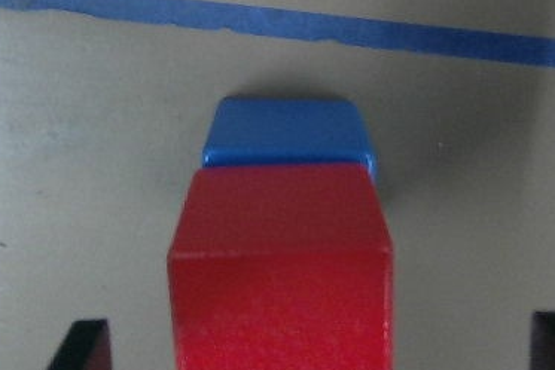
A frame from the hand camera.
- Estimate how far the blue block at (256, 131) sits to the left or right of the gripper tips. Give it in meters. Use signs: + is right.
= -0.014
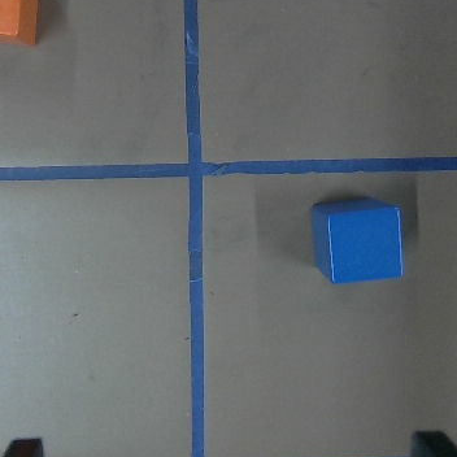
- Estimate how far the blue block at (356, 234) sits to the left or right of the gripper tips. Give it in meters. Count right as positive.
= 0.105
